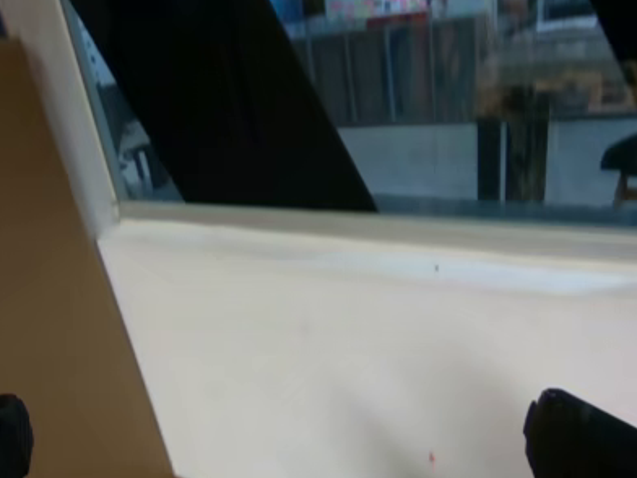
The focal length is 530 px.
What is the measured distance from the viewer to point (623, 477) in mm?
75

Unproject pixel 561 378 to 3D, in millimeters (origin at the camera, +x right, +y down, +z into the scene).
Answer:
(170, 98, 384)

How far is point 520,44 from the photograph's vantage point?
0.35 m

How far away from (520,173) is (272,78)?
203 millimetres

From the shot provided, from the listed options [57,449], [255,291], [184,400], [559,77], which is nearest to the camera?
[559,77]

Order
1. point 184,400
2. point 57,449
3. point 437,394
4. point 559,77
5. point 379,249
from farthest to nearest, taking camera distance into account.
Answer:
1. point 184,400
2. point 57,449
3. point 437,394
4. point 379,249
5. point 559,77

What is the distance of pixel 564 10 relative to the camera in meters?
0.33

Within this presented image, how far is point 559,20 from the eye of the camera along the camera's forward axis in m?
0.33

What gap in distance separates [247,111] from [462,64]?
0.587 feet

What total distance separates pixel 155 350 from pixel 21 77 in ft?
1.02

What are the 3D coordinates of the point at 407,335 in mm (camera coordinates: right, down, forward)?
(69, 76, 425)

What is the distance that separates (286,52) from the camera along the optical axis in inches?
16.18

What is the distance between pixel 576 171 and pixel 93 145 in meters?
0.43

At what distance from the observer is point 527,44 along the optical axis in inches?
13.62

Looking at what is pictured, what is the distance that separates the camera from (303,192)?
462 mm

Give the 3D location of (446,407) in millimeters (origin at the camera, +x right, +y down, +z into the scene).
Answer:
(103, 137, 439)

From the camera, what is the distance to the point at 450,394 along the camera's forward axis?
1.417 ft

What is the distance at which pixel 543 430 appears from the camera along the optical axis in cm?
9.4

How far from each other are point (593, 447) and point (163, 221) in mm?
466

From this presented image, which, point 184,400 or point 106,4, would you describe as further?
point 184,400

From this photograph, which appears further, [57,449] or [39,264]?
[57,449]

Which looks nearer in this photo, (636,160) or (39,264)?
(636,160)

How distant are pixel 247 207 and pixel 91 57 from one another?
0.698 feet
